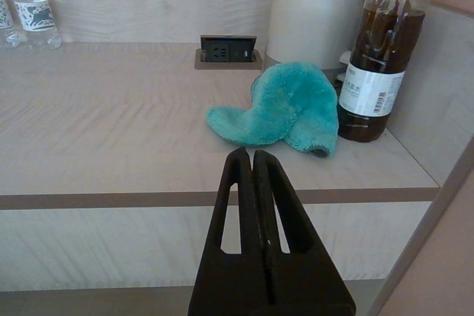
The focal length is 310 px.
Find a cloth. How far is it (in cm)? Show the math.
Position in the image: (278, 110)
Edges: (269, 144), (280, 63)
Span in pixels = √((280 - 269)² + (144 - 63)²) = 82 px
True span ≈ 10.3 cm
Distance from the camera = focal length × true span / span in pixels = 310 × 10.3 / 82 = 38.9 cm
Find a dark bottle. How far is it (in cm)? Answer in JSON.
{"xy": [371, 80], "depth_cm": 33.3}
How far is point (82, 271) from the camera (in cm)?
37.5
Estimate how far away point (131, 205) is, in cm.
31.4
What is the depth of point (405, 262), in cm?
40.5
